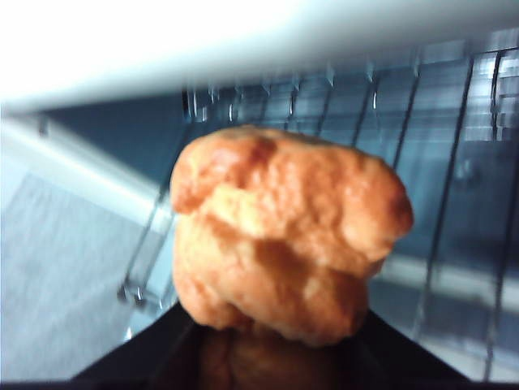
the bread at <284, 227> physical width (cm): 5
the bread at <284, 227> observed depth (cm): 7
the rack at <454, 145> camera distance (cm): 20
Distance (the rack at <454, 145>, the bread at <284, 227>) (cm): 17
